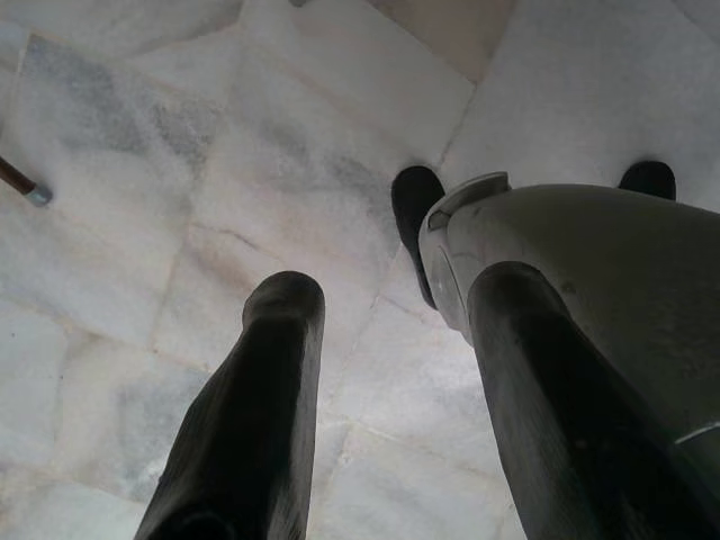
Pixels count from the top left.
Is it more than 86 centimeters from the camera to the surface at [611, 129]? Answer yes or no. No.
How far from the camera would you say the surface at [473, 54] is? Use a full sentence. In camera coordinates, the surface at [473, 54] has a depth of 54.8 centimeters.
Figure out whether the surface at [401, 430] or the surface at [504, 17] is nearer the camera. Use a full sentence. Comparing how far the surface at [504, 17] and the surface at [401, 430] are from the camera, the nearer is the surface at [504, 17].
I wonder if the surface at [80, 352] is further away from the camera than the surface at [656, 137]. Answer yes or no. Yes.
